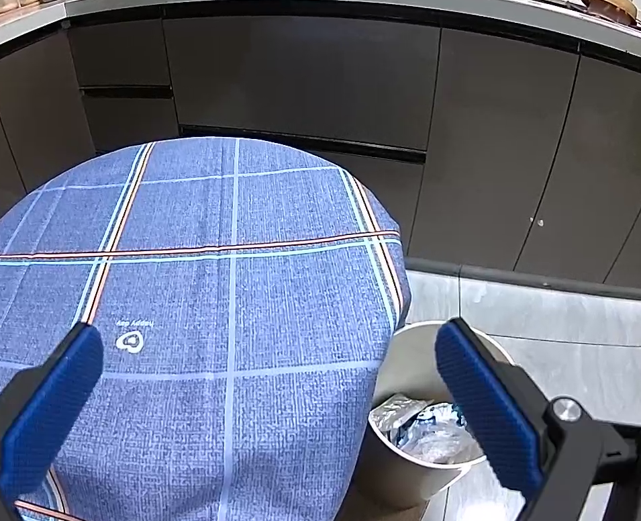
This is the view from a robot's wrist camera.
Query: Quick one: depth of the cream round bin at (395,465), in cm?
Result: about 41.2 cm
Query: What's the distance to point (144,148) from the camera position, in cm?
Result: about 64.1 cm
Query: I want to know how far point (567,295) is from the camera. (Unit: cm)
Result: about 117.0 cm
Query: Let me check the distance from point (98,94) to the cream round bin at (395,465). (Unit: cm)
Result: about 123.0 cm
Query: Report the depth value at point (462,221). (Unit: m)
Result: about 1.097 m
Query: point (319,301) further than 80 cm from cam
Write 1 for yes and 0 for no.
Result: 0
